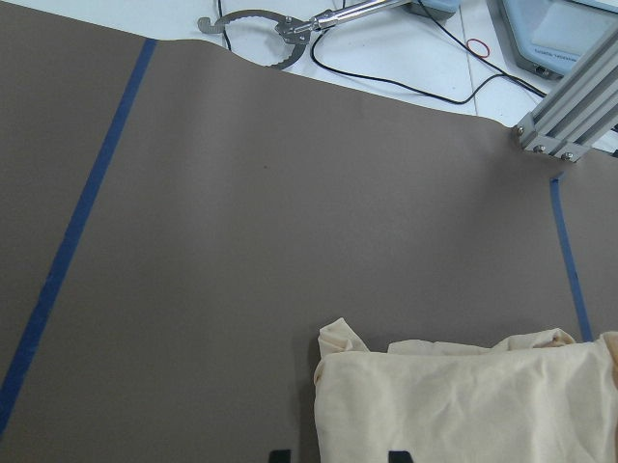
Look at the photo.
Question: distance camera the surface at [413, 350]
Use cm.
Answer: 31.6 centimetres

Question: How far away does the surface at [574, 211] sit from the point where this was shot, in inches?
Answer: 16.9 inches

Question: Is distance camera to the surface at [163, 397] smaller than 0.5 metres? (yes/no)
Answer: Yes

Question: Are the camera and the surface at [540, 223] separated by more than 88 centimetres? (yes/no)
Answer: No

